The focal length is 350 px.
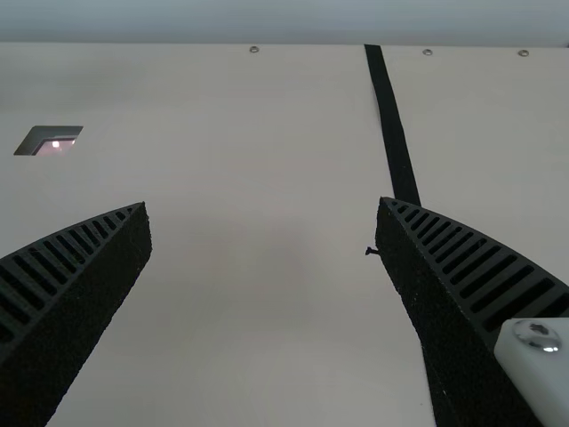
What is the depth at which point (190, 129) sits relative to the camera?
411 mm

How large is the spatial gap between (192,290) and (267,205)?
106 millimetres

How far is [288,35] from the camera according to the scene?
0.553 metres

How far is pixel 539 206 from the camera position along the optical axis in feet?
1.115

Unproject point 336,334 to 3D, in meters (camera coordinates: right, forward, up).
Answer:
(0.039, 0.267, -0.093)

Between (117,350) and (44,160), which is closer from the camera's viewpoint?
(117,350)

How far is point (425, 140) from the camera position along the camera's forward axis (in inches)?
15.61

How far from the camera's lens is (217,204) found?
1.127 feet

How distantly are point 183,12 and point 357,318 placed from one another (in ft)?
1.694

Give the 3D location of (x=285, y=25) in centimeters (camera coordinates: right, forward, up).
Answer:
(0.1, 54.3, 29.3)

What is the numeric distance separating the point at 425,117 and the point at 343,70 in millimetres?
135

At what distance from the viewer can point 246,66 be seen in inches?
19.36

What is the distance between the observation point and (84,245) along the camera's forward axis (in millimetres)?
92

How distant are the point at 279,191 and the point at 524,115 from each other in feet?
1.060

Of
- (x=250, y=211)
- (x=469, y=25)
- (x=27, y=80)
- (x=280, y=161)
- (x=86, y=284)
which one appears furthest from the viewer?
(x=469, y=25)

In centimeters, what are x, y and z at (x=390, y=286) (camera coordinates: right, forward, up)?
(8.8, 29.0, -6.1)

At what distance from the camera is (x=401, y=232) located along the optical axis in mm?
101

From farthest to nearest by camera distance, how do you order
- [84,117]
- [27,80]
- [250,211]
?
1. [27,80]
2. [84,117]
3. [250,211]

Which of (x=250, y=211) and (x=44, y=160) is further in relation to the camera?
(x=44, y=160)

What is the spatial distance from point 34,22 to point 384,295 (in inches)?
26.05

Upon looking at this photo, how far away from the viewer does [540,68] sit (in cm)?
48.3

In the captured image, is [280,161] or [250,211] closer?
[250,211]

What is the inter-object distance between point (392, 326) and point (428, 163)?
19.0 cm
